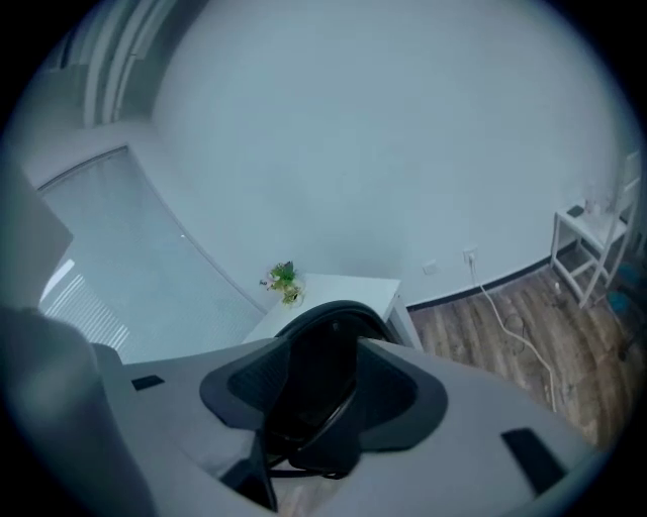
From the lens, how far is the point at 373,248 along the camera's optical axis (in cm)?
85.7

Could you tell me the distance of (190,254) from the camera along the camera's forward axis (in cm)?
81.3

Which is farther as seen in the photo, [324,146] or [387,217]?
[387,217]

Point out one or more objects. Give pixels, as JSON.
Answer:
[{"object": "chair", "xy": [330, 328]}]

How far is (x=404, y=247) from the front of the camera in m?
0.799

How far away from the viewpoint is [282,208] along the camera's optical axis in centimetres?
84.8

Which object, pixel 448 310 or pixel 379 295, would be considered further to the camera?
pixel 448 310

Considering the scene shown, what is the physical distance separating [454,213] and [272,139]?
38.45 inches

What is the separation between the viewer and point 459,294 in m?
0.847

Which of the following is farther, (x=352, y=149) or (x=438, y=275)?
(x=438, y=275)

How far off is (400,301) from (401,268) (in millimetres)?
476

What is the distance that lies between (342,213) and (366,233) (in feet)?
0.569

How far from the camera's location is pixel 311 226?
876mm

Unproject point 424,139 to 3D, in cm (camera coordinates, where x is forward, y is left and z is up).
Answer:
(46.5, -42.0, 51.5)

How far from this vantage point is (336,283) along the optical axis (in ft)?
2.043

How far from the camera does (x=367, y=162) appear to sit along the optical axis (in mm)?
594

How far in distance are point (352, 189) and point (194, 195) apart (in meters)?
1.165

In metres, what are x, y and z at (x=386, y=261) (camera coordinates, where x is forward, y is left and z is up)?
(0.884, -0.383, 0.011)
